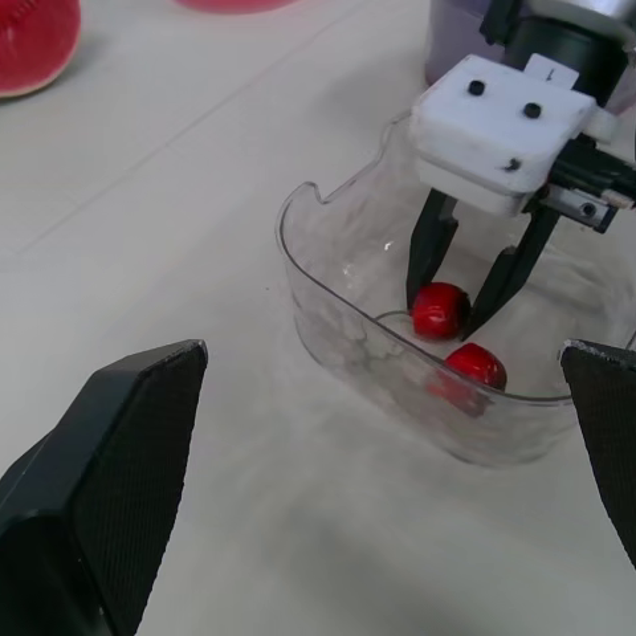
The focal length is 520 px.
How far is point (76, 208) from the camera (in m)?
0.330
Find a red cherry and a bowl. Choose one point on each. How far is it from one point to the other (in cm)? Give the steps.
Red cherry: at (439, 312), depth ≈ 25.0 cm
Bowl: at (595, 288), depth ≈ 28.8 cm
Difference in the image plane ≈ 9.6 cm
Depth difference = 28.8 − 25.0 = 3.8 cm
Total distance = √(difference in the image plane² + depth difference²) = √(9.6² + 3.8²) = 10.3 cm
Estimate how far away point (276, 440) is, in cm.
23.2
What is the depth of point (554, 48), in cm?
18.9
